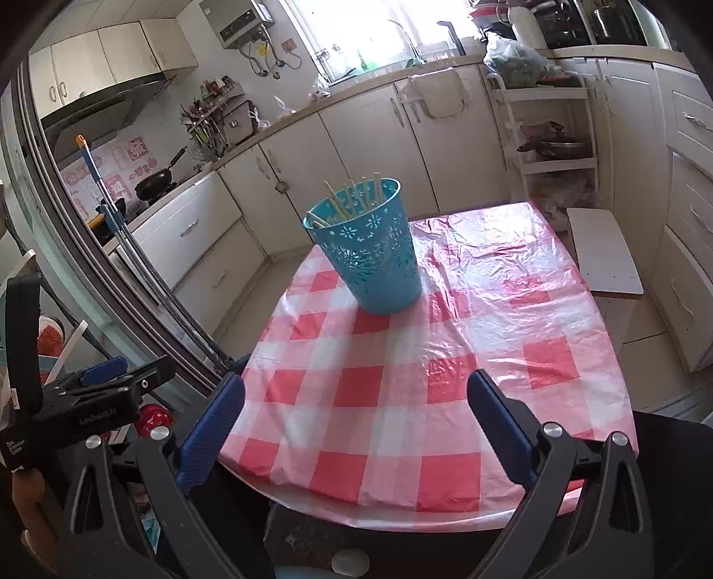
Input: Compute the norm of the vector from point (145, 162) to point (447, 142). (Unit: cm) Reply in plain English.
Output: I get 194.6 cm.
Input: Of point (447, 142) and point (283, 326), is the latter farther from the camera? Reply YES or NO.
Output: NO
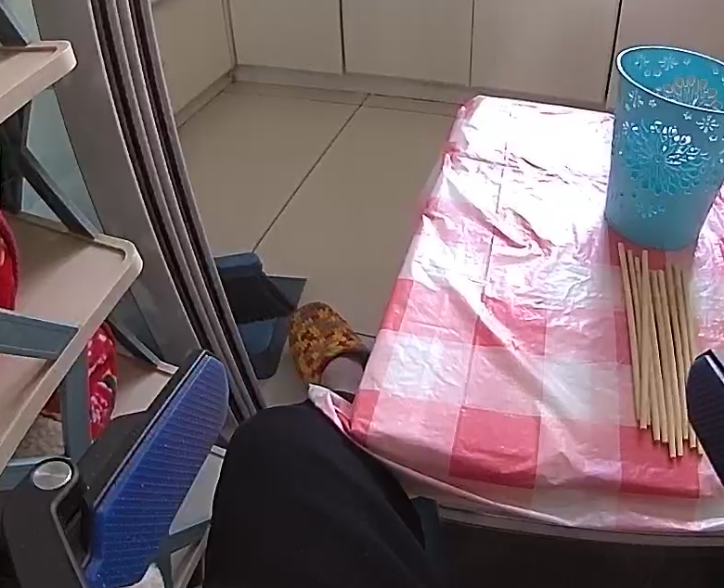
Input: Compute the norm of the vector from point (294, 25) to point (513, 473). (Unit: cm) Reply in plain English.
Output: I get 148.4 cm.
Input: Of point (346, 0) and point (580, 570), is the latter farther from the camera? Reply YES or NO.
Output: NO
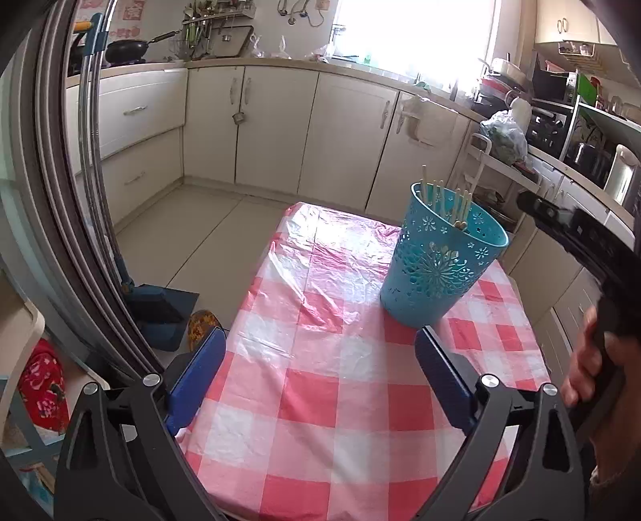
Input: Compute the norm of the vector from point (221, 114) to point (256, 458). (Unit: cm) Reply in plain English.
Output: I get 136.3 cm.
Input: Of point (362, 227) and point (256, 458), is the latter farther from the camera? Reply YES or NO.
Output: NO
